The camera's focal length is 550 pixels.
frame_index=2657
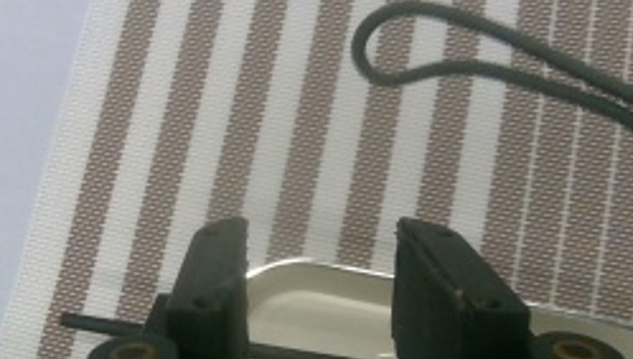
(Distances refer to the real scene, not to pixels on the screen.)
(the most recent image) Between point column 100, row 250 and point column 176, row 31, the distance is 8 cm.
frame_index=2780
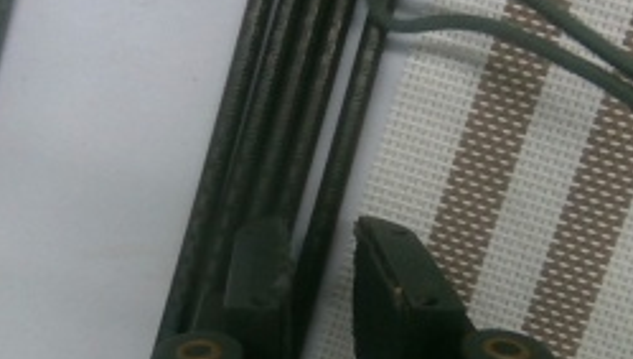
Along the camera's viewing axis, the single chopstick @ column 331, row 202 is 11 cm out.
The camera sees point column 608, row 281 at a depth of 11 cm.
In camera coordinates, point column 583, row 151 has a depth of 11 cm.
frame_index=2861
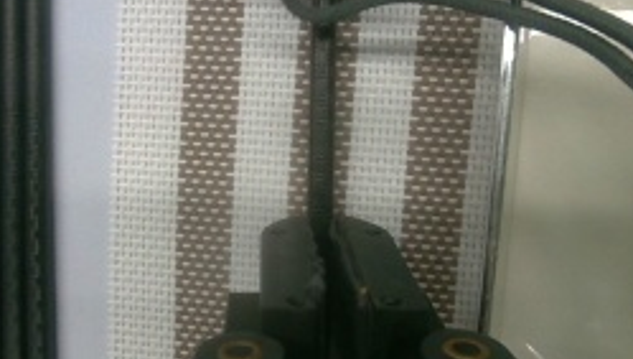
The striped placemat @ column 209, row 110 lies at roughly 11 cm from the camera.
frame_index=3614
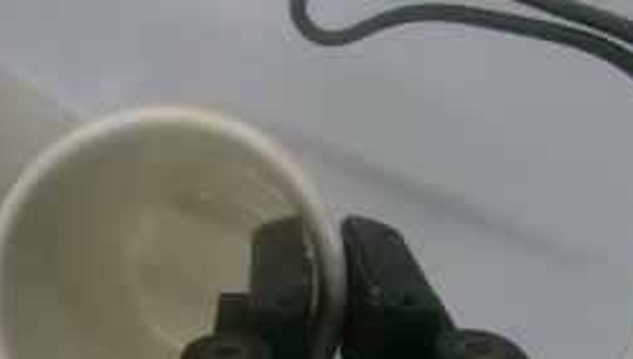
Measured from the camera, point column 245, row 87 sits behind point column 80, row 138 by 7 cm.
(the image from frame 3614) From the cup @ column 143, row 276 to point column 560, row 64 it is 13 cm.
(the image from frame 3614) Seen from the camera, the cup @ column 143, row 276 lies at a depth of 15 cm.
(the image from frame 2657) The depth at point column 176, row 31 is 20 cm.
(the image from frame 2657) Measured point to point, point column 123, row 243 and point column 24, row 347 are 5 cm apart.
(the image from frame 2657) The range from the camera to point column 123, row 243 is 18 cm.
